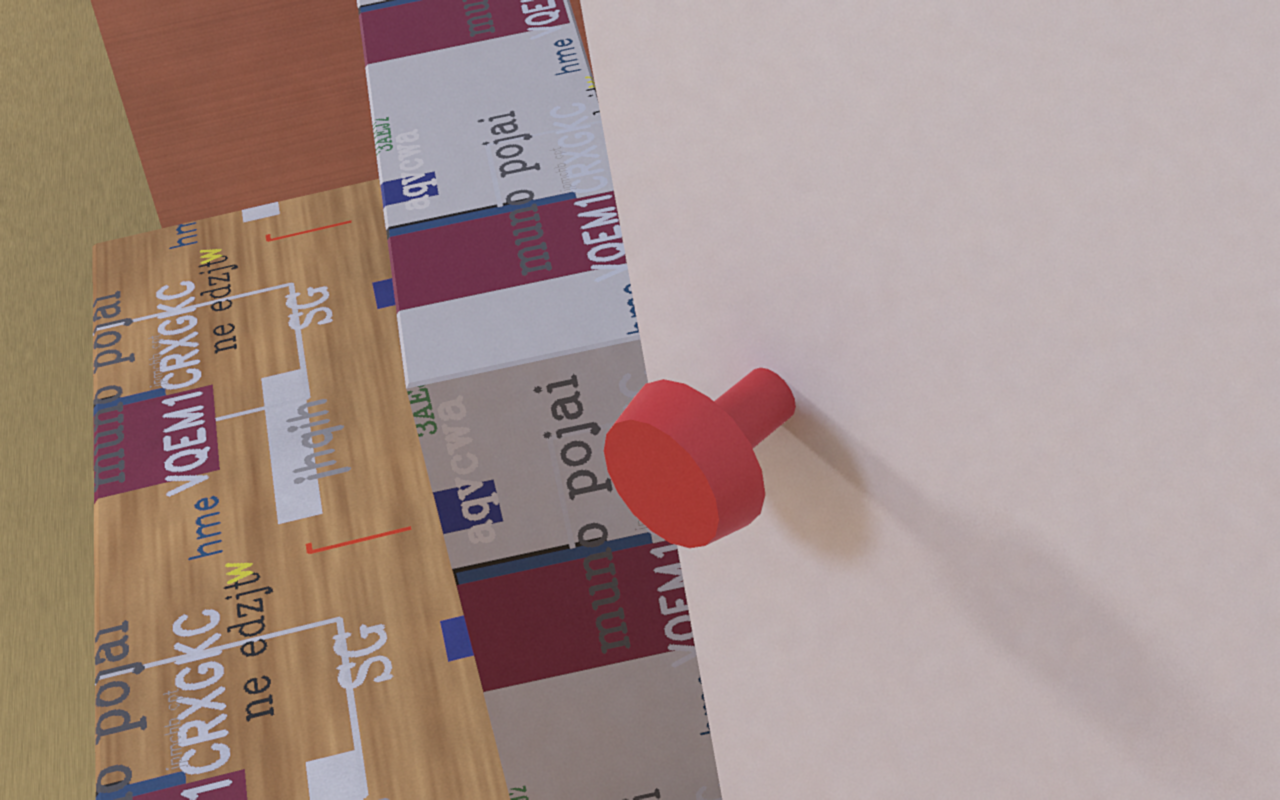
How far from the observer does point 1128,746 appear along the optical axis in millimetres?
364

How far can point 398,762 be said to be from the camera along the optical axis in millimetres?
632

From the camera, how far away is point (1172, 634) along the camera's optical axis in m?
0.34

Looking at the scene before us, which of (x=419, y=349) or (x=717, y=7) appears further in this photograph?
(x=419, y=349)

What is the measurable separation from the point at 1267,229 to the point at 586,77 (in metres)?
0.35

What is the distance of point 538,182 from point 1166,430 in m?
0.28

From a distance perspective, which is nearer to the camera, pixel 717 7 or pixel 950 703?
pixel 717 7

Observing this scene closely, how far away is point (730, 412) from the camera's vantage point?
1.206ft

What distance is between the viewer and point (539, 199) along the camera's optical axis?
57.0 centimetres

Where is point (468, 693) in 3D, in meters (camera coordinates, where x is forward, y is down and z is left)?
(0.650, 0.083, 0.048)

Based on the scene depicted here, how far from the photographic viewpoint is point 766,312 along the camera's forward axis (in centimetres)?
36.8

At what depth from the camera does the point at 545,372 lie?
0.52 m

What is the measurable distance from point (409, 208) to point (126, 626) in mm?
194

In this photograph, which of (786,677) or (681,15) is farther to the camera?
(786,677)

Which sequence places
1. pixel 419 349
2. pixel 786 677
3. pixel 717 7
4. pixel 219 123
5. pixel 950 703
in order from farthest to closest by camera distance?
pixel 219 123 → pixel 419 349 → pixel 786 677 → pixel 950 703 → pixel 717 7

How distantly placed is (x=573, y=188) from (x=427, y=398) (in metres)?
0.08

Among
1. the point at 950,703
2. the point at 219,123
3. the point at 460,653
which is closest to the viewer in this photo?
the point at 950,703

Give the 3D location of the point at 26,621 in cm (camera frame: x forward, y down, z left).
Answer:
(212.7, 20.4, 56.6)

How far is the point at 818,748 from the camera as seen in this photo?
426mm

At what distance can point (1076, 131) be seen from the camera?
0.995ft

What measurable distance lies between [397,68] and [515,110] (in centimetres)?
4.8

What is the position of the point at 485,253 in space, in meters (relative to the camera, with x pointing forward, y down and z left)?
(0.553, -0.035, 0.037)

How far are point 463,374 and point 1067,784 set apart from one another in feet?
0.61
